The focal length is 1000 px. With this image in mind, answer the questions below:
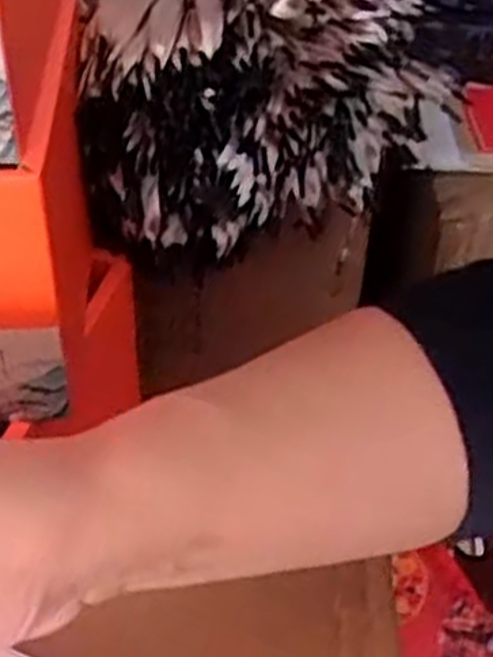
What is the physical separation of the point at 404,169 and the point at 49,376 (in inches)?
13.21

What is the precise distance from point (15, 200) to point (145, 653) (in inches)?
10.29

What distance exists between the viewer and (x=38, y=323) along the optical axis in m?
0.57

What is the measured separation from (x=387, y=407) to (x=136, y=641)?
128mm

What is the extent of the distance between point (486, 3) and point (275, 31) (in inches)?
12.22

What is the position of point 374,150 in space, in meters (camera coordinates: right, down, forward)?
(0.090, -0.126, 0.720)

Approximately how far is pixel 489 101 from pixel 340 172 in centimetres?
19.8

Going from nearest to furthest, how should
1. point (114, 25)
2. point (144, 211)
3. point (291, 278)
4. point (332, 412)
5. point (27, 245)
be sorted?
point (332, 412) → point (27, 245) → point (114, 25) → point (144, 211) → point (291, 278)

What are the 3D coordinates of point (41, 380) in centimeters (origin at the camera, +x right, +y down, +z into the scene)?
(-12.4, 3.1, 59.6)

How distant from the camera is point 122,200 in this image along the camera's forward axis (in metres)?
0.69

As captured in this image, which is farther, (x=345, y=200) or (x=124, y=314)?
(x=124, y=314)

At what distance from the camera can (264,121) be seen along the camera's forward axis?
654 mm

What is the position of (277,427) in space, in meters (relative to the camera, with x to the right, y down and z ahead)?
(0.008, 0.028, 0.278)

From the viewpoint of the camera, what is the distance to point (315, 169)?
27.05 inches

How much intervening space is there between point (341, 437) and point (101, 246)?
51.4 cm

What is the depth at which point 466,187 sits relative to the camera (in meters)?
0.80

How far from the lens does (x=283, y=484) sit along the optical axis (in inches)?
10.93

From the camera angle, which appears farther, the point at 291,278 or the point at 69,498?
the point at 291,278

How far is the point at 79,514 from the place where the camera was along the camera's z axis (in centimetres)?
24.5

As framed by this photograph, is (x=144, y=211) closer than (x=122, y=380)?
Yes

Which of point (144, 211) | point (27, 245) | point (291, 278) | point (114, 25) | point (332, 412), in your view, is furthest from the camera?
point (291, 278)

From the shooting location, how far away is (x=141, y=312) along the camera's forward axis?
2.831 ft

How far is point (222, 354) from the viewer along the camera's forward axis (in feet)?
3.08
